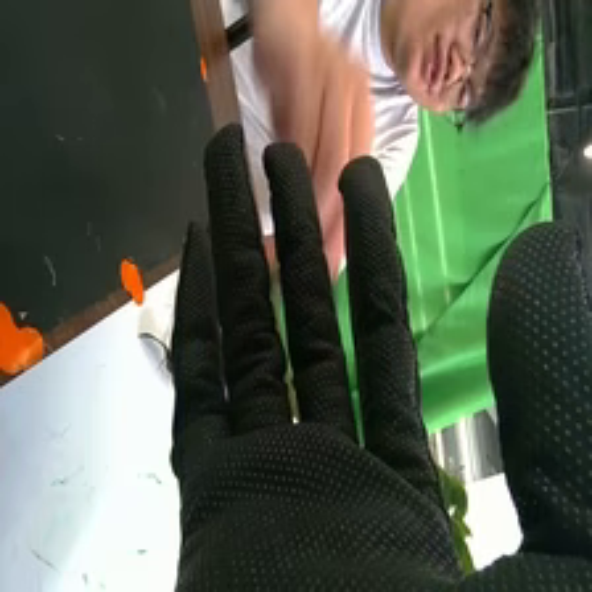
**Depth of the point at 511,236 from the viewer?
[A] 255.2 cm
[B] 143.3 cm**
B

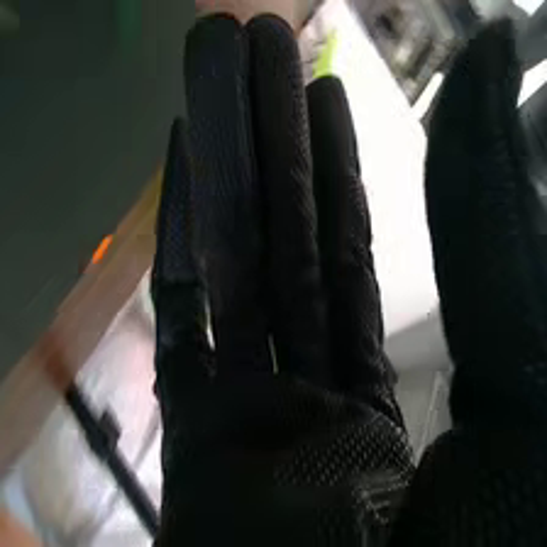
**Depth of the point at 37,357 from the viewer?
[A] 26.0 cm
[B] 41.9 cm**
A

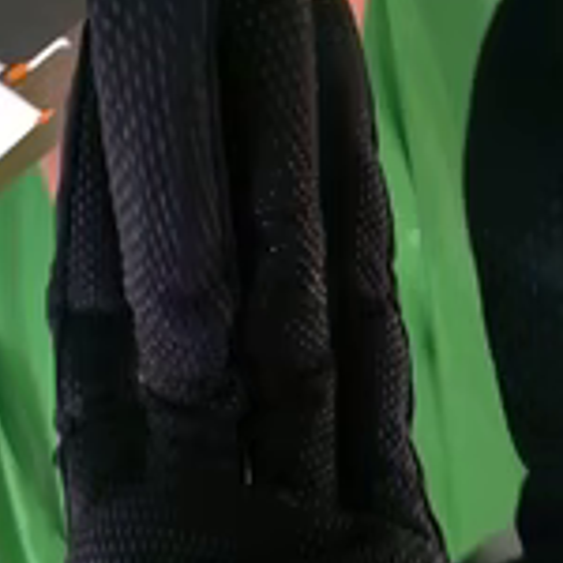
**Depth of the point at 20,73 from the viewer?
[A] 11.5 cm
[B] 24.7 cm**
B

